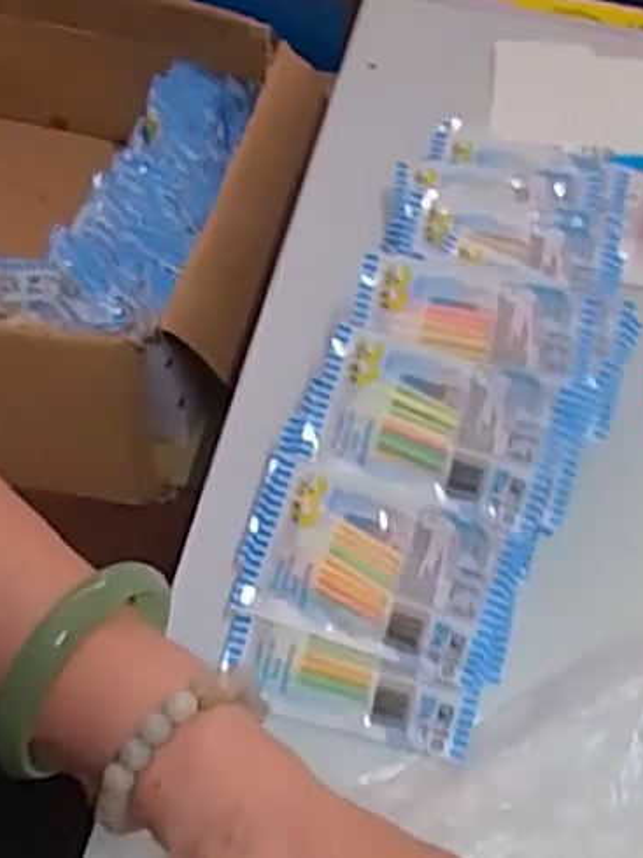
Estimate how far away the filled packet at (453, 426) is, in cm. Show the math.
Opposite edges: (307, 383), (565, 473)
Real span ≈ 11.5 cm
Apparent span = √((565 − 307)² + (473 − 383)²) = 273 px
Focal length ≈ 980 px
Distance = focal length × real span / apparent span = 980 × 11.5 / 273 = 41.3 cm
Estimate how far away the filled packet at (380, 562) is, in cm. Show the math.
Opposite edges: (247, 526), (511, 618)
Real span ≈ 11.5 cm
Apparent span = √((511 − 247)² + (618 − 526)²) = 280 px
Distance = focal length × real span / apparent span = 980 × 11.5 / 280 = 40.2 cm
